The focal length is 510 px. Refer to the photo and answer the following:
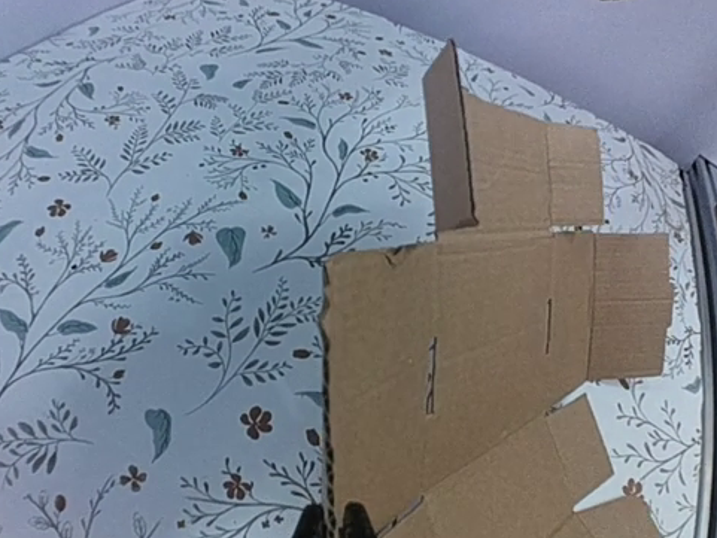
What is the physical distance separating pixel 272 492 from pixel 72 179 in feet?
0.841

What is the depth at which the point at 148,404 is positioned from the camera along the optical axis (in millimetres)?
236

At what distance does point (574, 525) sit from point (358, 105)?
38.5cm

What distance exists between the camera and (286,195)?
1.169 ft

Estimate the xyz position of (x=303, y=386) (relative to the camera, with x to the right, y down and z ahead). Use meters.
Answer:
(-0.029, 0.063, 0.264)

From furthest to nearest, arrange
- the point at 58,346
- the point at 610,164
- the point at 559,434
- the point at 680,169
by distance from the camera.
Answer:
the point at 680,169 → the point at 610,164 → the point at 559,434 → the point at 58,346

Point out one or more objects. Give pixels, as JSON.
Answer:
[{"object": "box", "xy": [486, 347]}]

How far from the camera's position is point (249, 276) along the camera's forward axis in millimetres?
303

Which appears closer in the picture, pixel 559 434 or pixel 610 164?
pixel 559 434

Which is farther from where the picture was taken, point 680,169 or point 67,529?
point 680,169

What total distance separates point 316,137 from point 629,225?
0.994ft

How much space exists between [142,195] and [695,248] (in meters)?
0.538

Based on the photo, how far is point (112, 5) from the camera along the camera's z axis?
0.510m

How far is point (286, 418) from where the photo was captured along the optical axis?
0.822ft

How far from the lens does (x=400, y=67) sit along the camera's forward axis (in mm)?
530

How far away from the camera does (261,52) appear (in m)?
0.491

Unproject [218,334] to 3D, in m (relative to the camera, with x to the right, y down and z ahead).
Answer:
(-0.078, 0.037, 0.273)

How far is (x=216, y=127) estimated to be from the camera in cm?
39.2
